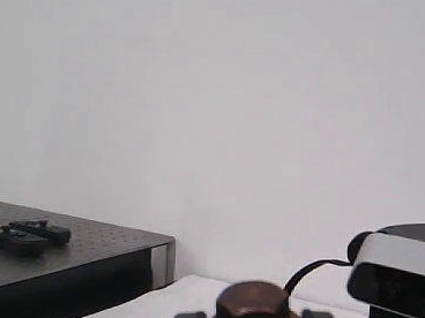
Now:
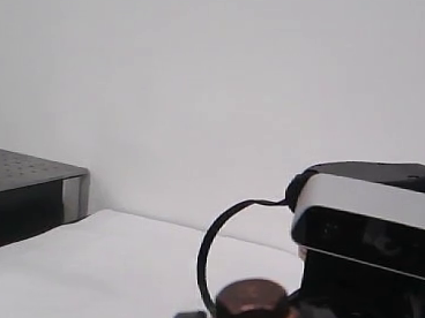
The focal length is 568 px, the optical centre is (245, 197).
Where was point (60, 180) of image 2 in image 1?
[149, 248]
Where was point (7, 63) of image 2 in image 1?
[102, 143]
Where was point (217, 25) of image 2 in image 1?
[291, 97]
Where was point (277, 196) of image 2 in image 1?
hidden
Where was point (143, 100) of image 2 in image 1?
[224, 170]
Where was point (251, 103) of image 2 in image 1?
[326, 167]
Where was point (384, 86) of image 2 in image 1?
out of view
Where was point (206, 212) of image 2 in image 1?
[286, 276]
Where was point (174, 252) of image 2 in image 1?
hidden
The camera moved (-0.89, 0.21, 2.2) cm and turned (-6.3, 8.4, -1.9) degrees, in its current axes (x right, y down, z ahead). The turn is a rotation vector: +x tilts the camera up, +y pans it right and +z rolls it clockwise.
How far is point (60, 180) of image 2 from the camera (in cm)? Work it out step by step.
Match in image 1: (149, 248)
Lens distortion: small
With the camera's turn undone = (149, 248) rotated by (6.3, -8.4, 1.9) degrees = (60, 181)
Disparity in y = 181 − 180 = 1 px, too small to triangulate
Depth by eye ≈ 84.7 cm
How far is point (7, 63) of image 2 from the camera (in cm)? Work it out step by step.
Match in image 1: (102, 143)
Lens distortion: small
With the camera's turn undone = (102, 143) rotated by (6.3, -8.4, 1.9) degrees = (9, 68)
Disparity in y = 68 − 63 = 5 px, too small to triangulate
Depth by eye ≈ 94.4 cm
